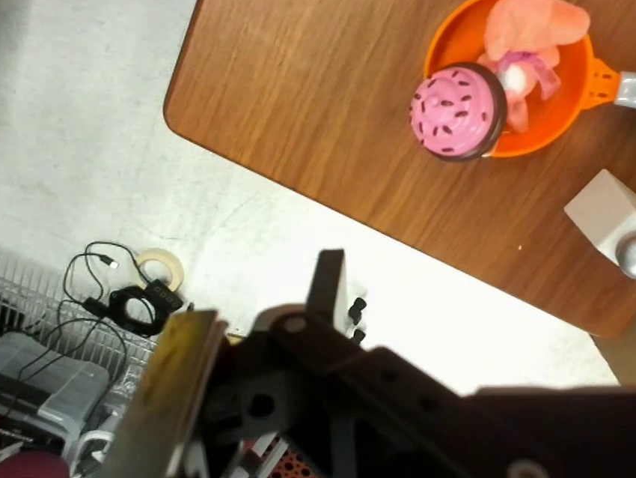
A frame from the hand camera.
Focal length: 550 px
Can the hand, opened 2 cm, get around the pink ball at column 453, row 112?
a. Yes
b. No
b.
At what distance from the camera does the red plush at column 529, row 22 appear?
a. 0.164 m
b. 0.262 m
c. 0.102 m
b.
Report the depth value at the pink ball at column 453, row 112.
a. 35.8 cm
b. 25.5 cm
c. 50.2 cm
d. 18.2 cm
b.
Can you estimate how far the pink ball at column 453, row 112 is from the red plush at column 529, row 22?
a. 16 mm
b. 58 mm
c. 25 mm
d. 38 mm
b.
